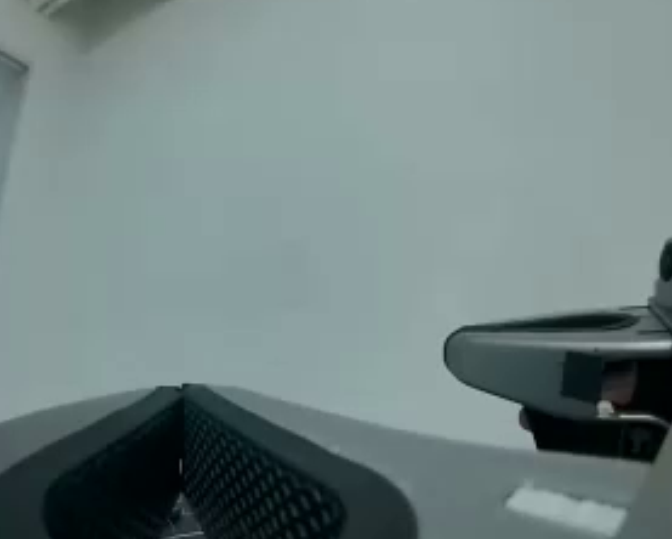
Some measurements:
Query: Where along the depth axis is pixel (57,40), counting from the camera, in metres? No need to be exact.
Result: 1.28 metres.
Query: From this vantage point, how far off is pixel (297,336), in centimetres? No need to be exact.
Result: 99 centimetres.
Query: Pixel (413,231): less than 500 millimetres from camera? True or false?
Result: False.
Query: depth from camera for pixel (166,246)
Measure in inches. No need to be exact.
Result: 44 inches.
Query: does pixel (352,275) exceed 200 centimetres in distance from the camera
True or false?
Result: False.
